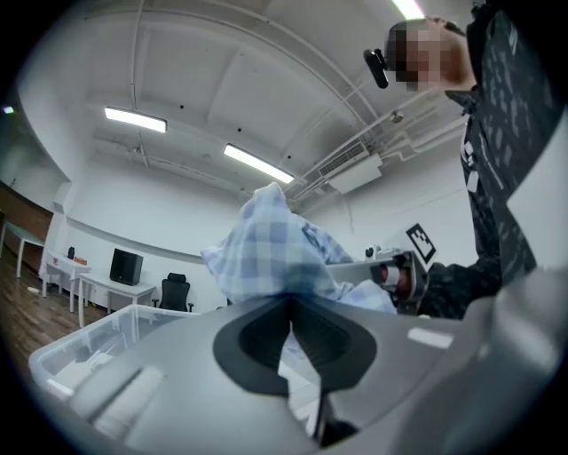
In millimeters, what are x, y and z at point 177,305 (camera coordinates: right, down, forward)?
(-1821, 1314, 1673)

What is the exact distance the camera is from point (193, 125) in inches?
60.56

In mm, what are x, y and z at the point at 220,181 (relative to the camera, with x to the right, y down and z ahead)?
(-1471, -1006, 2740)

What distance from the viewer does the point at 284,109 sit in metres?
1.624

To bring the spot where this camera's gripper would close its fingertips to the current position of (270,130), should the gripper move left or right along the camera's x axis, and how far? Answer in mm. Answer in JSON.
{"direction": "left", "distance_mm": 276}

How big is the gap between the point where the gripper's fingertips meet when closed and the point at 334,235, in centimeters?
287.3

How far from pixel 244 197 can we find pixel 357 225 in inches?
105.40

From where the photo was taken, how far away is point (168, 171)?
2242 millimetres

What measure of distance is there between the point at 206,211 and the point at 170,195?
0.834 meters

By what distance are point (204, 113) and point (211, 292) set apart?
322.2cm

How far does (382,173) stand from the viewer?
2.166 metres

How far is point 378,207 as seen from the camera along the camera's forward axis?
7.027 ft

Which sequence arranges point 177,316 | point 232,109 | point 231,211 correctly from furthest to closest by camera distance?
point 231,211 > point 232,109 > point 177,316

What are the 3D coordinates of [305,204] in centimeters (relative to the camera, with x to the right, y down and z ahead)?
(53.5, -60.0, 362.7)

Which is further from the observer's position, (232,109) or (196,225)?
(196,225)

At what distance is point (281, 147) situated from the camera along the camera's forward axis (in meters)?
2.291

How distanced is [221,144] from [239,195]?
1.412 m

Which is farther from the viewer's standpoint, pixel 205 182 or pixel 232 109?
pixel 205 182

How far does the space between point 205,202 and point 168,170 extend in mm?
1136

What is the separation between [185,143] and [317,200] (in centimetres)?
314.7

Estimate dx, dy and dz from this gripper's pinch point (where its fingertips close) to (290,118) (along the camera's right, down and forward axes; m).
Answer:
(0.060, -1.740, 1.647)

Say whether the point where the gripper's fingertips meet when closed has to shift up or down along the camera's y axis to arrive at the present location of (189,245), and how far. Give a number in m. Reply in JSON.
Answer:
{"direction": "down", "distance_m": 0.319}

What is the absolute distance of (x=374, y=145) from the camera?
1764mm

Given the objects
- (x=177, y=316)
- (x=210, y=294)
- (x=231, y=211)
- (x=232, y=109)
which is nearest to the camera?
(x=177, y=316)

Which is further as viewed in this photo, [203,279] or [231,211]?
[231,211]

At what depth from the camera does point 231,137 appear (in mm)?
1915

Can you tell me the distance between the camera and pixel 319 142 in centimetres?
213.5
